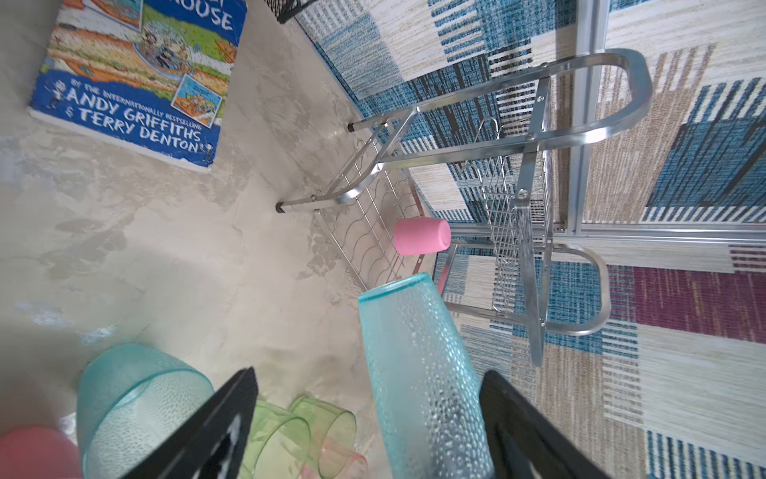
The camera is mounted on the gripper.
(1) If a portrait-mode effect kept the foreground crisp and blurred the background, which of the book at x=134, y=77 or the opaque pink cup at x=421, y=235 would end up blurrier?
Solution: the opaque pink cup
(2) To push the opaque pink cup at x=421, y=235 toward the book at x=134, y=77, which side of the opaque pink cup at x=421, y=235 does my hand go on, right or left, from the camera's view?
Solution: right
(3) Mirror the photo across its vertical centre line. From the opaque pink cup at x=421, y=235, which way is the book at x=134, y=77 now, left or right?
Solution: right
